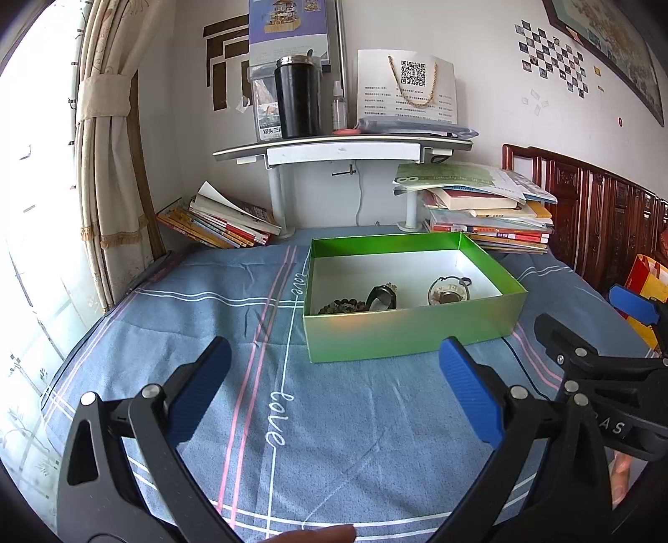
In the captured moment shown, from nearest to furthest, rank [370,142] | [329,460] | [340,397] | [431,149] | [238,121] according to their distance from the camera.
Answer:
[329,460] < [340,397] < [370,142] < [431,149] < [238,121]

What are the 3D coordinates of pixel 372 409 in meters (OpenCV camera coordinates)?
(0.038, 0.145, 0.227)

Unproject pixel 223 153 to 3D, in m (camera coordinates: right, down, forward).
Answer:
(-0.191, -0.192, 0.385)

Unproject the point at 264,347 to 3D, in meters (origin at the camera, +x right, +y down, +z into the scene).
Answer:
(-0.090, 0.107, 0.312)

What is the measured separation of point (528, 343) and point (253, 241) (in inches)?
22.89

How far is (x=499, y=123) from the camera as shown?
1.881 ft

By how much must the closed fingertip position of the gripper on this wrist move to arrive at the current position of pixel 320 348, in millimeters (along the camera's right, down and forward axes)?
(-15, 57, 142)

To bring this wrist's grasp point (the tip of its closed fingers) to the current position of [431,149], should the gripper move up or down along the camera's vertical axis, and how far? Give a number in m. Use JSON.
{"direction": "up", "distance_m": 0.238}

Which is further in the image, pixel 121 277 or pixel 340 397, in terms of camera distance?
pixel 121 277

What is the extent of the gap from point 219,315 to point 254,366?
122 mm

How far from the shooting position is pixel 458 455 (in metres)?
0.17

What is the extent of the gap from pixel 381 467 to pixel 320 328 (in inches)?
6.01

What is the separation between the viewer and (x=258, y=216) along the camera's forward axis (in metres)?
0.63

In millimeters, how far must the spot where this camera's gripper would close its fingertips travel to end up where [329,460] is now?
146

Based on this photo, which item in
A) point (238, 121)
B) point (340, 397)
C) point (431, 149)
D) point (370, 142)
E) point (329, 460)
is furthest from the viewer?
point (238, 121)

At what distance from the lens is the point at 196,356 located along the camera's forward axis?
0.966ft

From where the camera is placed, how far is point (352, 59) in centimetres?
51.0

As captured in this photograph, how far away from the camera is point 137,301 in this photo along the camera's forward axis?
40.8cm

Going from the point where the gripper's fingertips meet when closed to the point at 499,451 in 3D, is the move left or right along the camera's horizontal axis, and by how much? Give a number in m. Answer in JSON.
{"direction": "right", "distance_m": 0.043}

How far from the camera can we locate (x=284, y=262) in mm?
520

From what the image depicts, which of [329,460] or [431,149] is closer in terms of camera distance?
[329,460]

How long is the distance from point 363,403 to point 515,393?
20.1 centimetres

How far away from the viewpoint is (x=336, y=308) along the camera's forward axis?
35.6 cm

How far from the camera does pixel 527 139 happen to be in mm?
584

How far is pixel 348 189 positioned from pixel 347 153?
31.5 cm

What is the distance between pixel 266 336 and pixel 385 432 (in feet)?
0.66

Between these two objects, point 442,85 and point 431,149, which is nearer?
point 431,149
